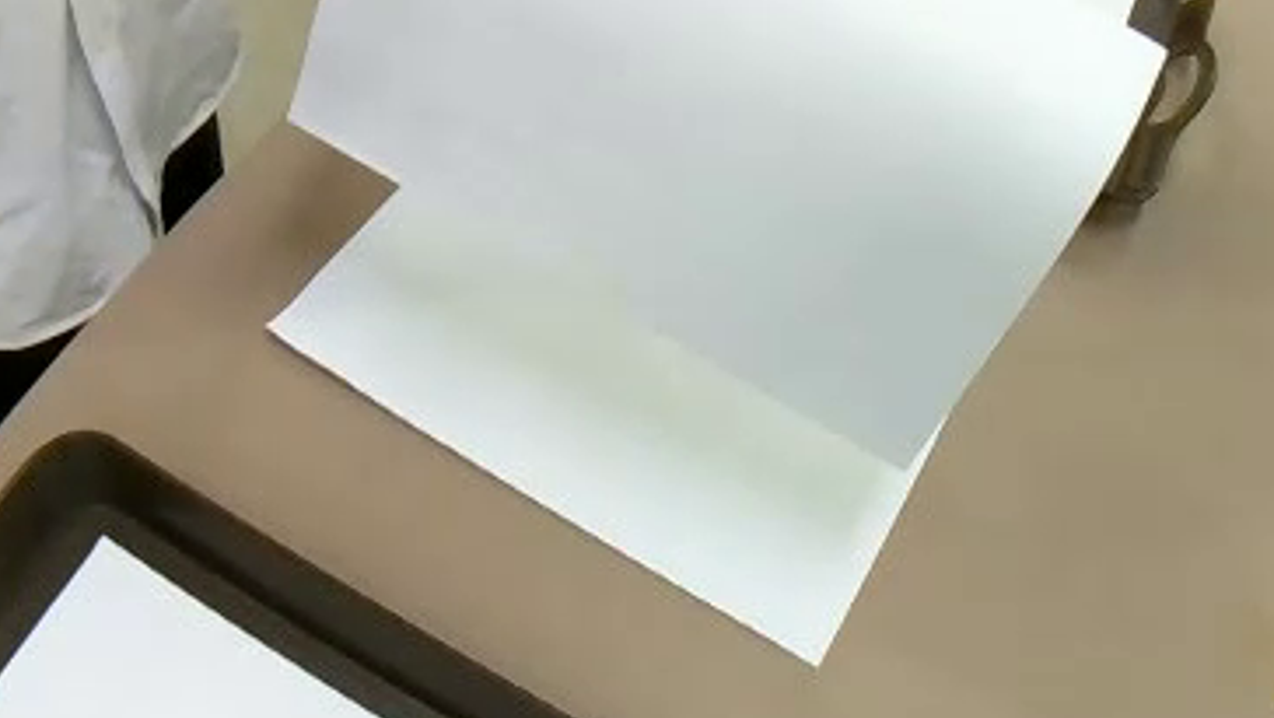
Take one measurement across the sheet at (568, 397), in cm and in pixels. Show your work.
True size ≈ 29.3 cm
Edge pixels: (329, 267), (870, 562)
Size in pixels = √((870 − 329)² + (562 − 267)²) = 616 px
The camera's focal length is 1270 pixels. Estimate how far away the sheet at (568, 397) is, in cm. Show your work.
Depth = focal length × true size ÷ size in pixels = 1270 × 29.3 ÷ 616 = 60.4 cm
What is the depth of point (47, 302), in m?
0.64
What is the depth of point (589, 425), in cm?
57.8
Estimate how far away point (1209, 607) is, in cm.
61.2
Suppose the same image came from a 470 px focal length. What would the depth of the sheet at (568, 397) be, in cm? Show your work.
Depth = focal length × true size ÷ size in pixels = 470 × 29.3 ÷ 616 = 22.4 cm
